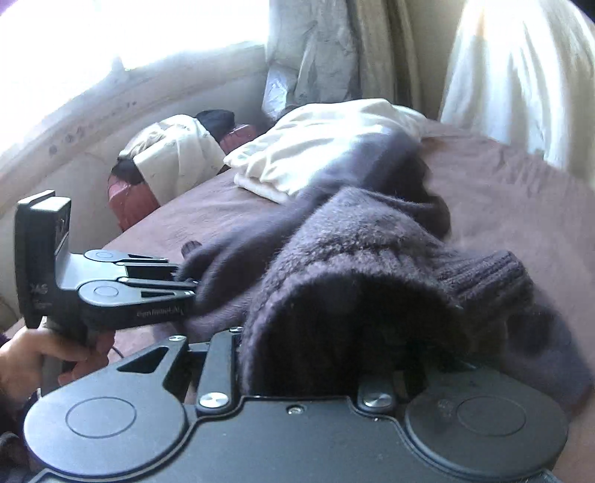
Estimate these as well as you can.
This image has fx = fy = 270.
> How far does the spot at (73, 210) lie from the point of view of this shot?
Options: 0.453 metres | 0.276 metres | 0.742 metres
0.742 metres
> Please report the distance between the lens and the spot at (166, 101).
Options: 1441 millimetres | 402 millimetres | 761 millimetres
761 millimetres
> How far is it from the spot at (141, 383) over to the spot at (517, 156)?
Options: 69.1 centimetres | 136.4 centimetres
69.1 centimetres
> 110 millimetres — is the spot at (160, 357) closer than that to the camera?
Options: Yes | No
Yes
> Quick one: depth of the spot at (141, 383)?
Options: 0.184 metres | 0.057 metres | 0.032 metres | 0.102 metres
0.057 metres
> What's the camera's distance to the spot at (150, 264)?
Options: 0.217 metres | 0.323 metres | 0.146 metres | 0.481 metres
0.217 metres
